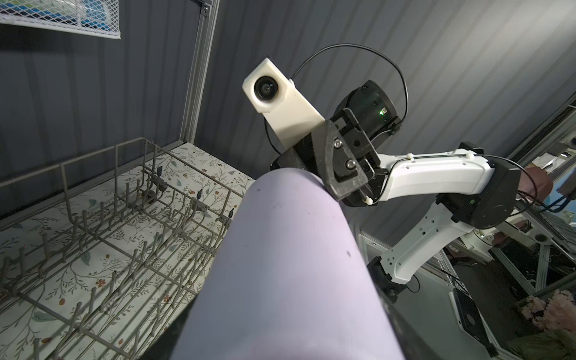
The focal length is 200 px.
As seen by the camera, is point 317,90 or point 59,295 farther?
point 317,90

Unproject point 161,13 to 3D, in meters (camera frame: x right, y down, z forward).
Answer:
(-0.312, -0.382, 0.495)

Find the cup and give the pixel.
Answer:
[290, 265]

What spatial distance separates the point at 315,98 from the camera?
0.663 meters

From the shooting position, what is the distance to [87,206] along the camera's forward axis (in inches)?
17.71

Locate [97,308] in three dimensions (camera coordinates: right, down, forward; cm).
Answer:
(-31.2, 19.6, 33.0)

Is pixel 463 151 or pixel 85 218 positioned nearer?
pixel 463 151

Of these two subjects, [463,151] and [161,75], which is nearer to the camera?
[463,151]

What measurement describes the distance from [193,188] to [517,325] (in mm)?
3434

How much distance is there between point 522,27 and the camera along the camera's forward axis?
19.30 inches

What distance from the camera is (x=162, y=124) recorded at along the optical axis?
2.226ft

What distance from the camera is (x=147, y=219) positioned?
19.29 inches

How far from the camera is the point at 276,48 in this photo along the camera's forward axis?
24.64 inches

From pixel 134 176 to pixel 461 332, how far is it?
1081 mm

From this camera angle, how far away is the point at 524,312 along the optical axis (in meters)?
2.164

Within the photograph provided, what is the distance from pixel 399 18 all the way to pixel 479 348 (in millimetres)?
929

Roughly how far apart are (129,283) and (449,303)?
0.968 meters

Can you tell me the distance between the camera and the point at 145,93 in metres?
0.559
